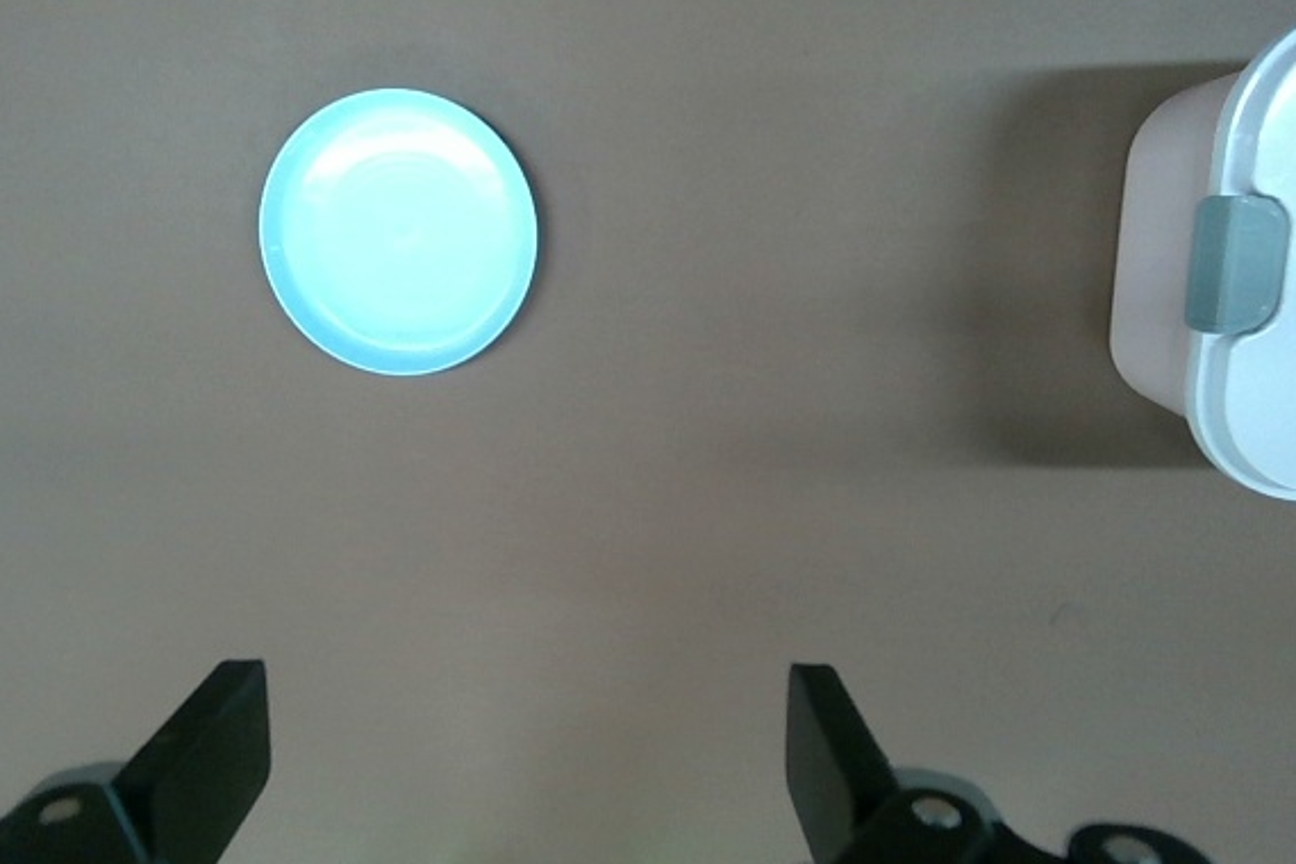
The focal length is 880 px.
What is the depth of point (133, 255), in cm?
60.9
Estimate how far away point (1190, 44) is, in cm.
53.6
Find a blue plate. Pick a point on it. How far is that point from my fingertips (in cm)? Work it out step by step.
Where the fingertips would meet: pixel (527, 713), depth ≈ 16.4 cm
Blue plate: pixel (401, 235), depth ≈ 59.0 cm
Forward = object depth − fingertip depth = 59.0 − 16.4 = 42.6 cm
Right of the fingertips ≈ -11.1 cm
Down from the fingertips ≈ -15.9 cm
Total distance = √(forward² + right² + down²) = √(42.6² + (-11.1)² + (-15.9)²) = 46.8 cm
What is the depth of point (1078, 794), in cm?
64.1
